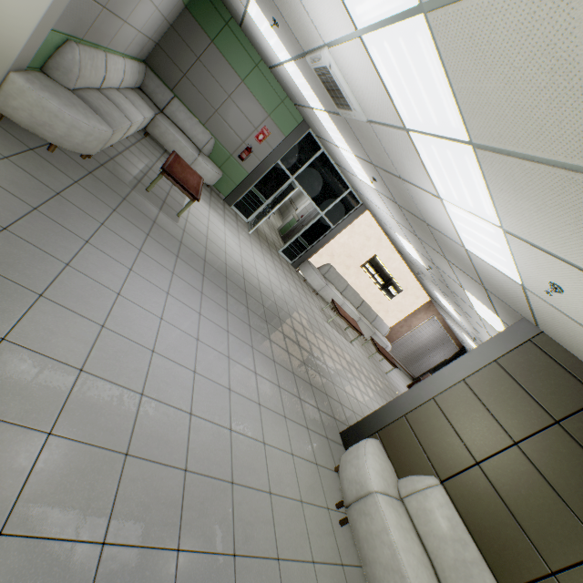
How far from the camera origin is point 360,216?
33.6ft

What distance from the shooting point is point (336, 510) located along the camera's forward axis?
11.5 feet

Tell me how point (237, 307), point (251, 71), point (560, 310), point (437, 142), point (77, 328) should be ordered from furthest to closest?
point (251, 71) → point (237, 307) → point (560, 310) → point (437, 142) → point (77, 328)

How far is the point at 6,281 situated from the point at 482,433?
5.13 metres

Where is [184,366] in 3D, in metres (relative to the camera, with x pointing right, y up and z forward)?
(-1.12, -0.79, 3.06)

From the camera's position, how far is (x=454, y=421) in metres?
3.96

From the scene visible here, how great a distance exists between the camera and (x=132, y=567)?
5.51ft

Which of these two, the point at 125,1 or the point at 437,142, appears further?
the point at 125,1

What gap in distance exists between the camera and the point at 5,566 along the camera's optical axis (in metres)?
1.33

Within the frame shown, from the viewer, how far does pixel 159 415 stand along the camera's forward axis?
2.46 m

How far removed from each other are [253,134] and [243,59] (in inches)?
65.0

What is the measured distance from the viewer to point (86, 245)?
3.07 metres

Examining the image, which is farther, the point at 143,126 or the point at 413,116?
the point at 143,126

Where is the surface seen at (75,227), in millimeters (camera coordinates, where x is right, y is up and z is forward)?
(-2314, 687, 3117)

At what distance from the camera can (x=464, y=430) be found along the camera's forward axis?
151 inches

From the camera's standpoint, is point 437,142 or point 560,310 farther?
point 560,310

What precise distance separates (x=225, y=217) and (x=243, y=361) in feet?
16.7

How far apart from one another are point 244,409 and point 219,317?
4.69ft

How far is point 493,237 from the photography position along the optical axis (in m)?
3.14

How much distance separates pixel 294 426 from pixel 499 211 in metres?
3.43

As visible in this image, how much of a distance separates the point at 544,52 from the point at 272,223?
12630mm

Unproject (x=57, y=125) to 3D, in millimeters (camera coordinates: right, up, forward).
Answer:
(-2719, 1935, 3393)

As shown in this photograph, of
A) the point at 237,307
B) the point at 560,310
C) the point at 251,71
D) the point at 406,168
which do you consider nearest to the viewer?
the point at 560,310
